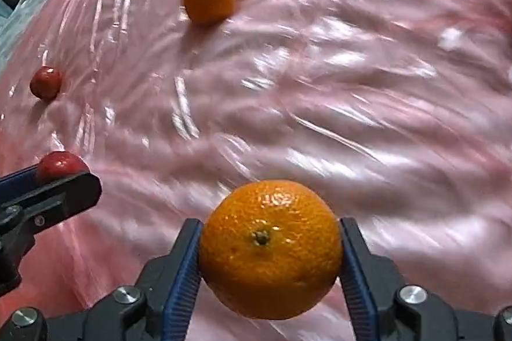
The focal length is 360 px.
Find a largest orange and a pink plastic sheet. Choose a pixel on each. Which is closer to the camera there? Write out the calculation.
Largest orange: pixel (271, 251), depth ≈ 9.5 cm
Pink plastic sheet: pixel (364, 73), depth ≈ 19.3 cm
Depths: 9.5 < 19.3
Closer: largest orange
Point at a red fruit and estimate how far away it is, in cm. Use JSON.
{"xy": [58, 165], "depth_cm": 15.8}
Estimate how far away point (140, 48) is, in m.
0.28
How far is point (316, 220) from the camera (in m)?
0.10
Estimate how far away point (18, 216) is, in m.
0.12
